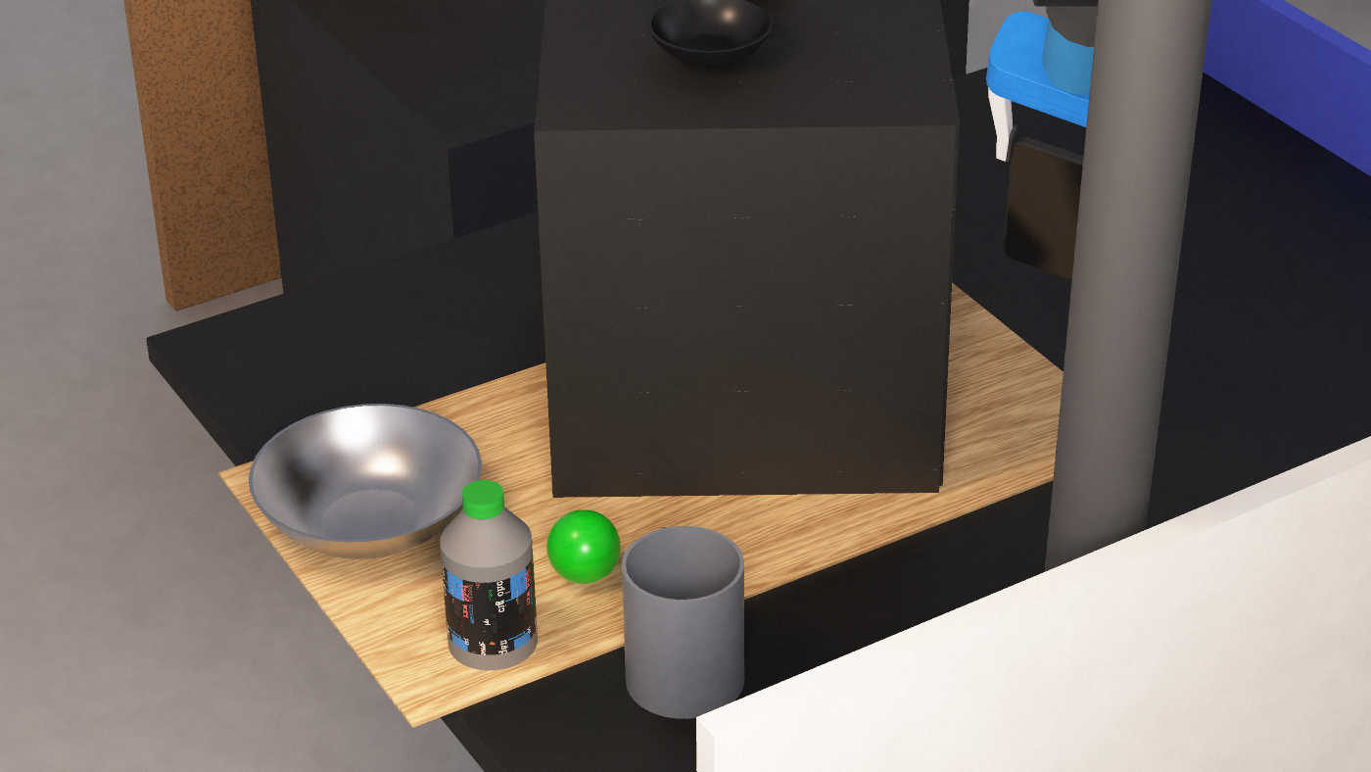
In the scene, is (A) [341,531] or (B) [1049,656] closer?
(B) [1049,656]

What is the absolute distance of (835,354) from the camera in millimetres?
2204

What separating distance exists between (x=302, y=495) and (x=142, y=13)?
5.533ft

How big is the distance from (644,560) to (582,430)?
198 mm

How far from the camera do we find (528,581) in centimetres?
208.6

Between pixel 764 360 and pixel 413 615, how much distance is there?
1.091 ft

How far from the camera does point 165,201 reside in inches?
155.90

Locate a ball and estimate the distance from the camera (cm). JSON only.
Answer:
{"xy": [583, 547], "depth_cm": 215.5}

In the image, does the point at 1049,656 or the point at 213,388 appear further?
the point at 213,388

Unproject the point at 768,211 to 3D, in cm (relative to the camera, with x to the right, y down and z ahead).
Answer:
(6.2, -13.0, 213.0)

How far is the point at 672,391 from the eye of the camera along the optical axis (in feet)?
7.296

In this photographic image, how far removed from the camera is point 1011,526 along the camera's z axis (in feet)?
7.374

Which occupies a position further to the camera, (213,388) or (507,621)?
(213,388)

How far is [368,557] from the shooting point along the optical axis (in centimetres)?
219.0

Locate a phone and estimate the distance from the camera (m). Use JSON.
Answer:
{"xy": [1043, 206], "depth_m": 2.111}

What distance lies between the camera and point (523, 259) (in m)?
2.581

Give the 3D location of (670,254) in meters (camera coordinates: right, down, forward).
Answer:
(-0.011, -0.099, 2.152)

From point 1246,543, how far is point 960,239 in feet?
2.638

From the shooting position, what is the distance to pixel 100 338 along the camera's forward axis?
4.010m
